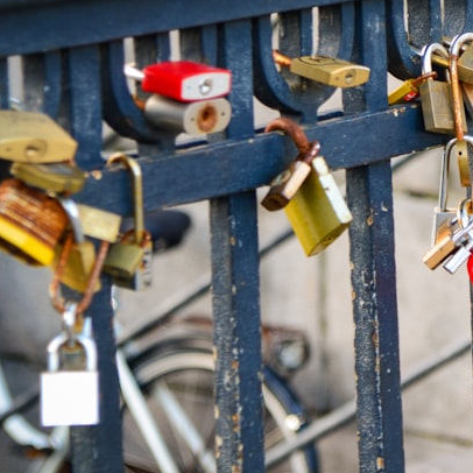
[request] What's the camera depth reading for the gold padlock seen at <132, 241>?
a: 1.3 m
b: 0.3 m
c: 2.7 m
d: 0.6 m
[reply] a
